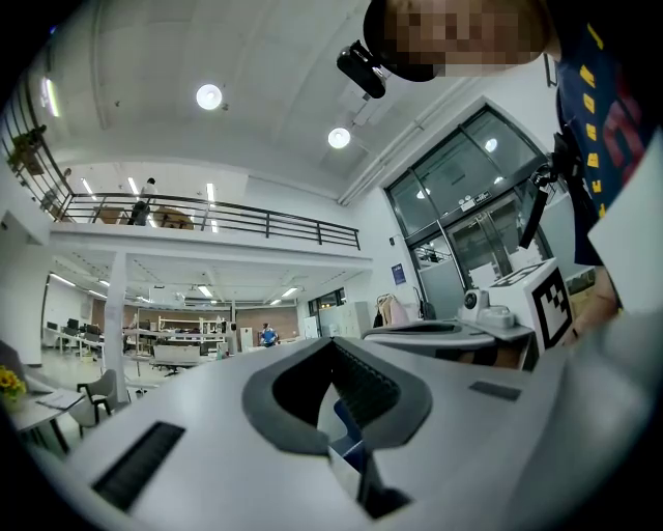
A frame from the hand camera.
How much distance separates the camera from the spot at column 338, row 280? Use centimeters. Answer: The spot at column 338, row 280 sits about 523.6 cm away.
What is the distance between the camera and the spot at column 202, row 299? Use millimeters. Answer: About 3766 mm from the camera.
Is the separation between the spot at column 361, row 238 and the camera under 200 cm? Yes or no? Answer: No.
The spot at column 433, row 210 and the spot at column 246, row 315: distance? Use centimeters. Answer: It comes to 704.2 cm.
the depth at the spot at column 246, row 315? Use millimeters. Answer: 5540 mm or so.
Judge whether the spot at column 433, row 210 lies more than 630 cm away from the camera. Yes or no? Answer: No.
